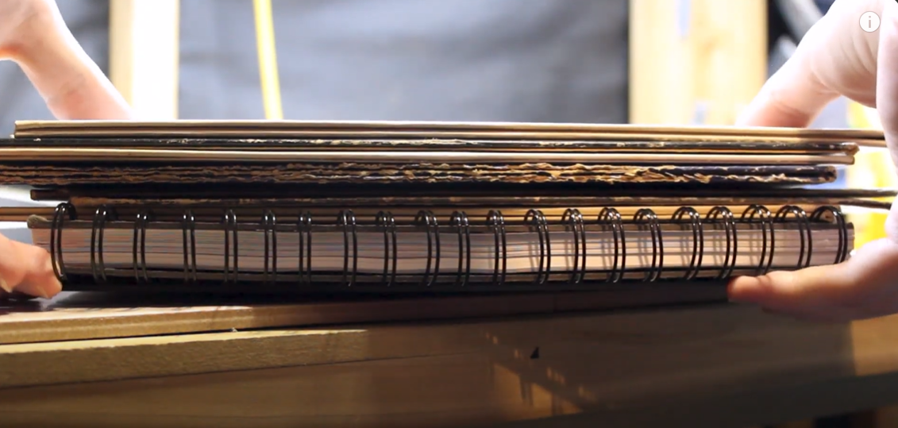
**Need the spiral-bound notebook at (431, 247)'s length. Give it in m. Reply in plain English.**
At full length, the spiral-bound notebook at (431, 247) measures close to 0.265 m.

